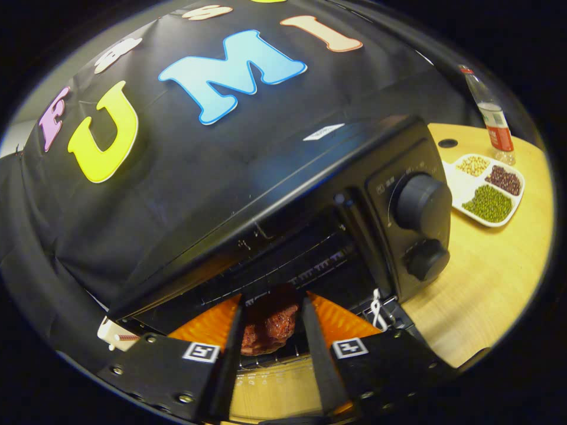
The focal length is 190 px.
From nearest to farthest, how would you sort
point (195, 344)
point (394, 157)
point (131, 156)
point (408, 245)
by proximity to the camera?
point (195, 344) → point (394, 157) → point (408, 245) → point (131, 156)

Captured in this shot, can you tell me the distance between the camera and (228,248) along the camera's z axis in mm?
85

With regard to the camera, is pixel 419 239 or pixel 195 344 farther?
pixel 419 239

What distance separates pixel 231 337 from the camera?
0.076 meters

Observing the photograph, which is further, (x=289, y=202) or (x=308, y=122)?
(x=308, y=122)

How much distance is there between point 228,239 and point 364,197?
0.069 meters

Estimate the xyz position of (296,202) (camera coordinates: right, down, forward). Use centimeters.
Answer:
(0.6, -0.5, 8.2)

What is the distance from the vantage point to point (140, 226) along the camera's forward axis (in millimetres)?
452

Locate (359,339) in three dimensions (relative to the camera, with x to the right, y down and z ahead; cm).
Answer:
(3.6, 6.5, 6.2)

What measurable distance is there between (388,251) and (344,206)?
5.3cm

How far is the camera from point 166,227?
1.575ft

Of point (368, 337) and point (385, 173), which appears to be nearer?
point (368, 337)

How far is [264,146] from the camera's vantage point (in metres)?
0.442

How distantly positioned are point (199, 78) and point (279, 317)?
0.567 meters

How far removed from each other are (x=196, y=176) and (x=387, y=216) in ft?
1.516

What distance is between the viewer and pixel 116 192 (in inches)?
15.42

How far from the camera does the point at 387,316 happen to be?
5.05 inches

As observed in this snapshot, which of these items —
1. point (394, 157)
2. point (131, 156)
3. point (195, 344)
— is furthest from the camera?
point (131, 156)

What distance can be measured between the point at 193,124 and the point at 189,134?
3.3cm

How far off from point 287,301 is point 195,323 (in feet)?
0.242

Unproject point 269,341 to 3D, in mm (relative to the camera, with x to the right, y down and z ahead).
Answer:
(-8, 112, 114)

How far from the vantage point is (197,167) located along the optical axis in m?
0.438

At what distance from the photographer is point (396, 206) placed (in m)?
0.092
